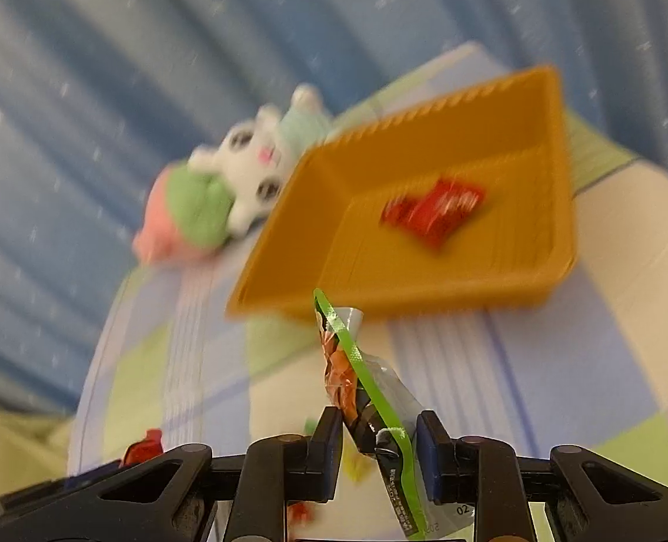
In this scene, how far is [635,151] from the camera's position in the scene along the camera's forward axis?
775mm

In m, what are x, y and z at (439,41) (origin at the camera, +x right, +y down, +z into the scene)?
(0.156, -0.368, 0.618)

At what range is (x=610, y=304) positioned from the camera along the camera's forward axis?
23.1cm

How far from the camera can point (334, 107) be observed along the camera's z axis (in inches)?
30.05

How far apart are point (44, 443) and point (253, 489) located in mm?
1548

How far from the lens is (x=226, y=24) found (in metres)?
0.60

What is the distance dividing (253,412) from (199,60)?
20.84 inches

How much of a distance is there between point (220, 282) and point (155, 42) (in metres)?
0.38

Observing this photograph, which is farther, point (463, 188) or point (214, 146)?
point (214, 146)

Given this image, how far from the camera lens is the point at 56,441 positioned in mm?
1170

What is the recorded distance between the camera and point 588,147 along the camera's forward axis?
31.5 cm

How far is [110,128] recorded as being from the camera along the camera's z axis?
71.6 cm

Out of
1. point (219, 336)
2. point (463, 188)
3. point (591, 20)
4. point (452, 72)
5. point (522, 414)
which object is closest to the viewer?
point (522, 414)

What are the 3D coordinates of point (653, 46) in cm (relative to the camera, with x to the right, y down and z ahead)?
(54.1, -42.1, 55.1)

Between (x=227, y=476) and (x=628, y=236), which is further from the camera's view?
(x=628, y=236)

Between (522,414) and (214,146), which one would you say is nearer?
(522,414)

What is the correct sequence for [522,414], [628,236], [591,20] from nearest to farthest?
[522,414], [628,236], [591,20]

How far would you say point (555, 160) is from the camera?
9.29 inches

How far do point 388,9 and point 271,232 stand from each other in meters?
0.44

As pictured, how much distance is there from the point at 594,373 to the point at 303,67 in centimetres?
67.0

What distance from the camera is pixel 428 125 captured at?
37.6 cm

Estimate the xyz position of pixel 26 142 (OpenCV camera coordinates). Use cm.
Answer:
(-60.2, -26.4, 67.9)

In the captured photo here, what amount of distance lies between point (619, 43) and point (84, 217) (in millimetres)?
1082
